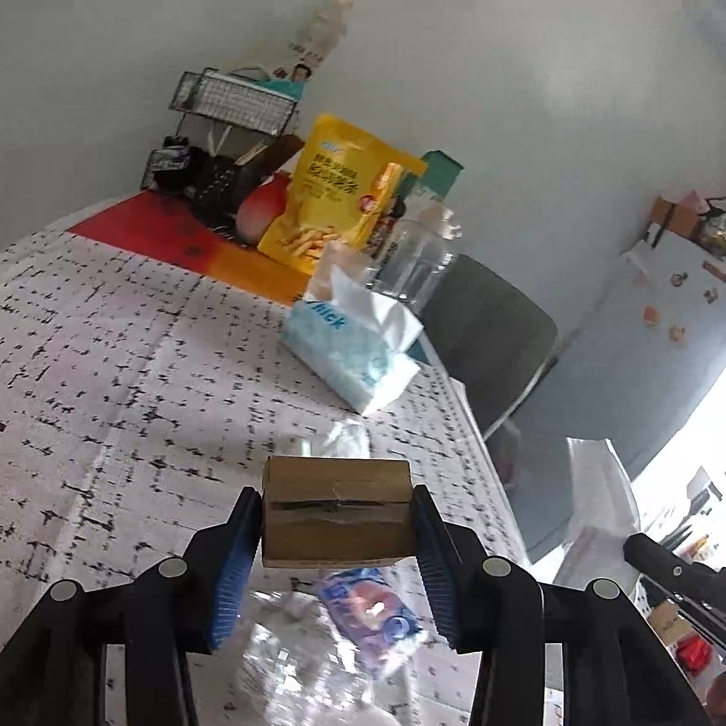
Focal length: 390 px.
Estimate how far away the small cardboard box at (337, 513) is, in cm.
12.1
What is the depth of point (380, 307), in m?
0.399
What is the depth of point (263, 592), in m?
0.213
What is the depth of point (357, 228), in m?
0.640
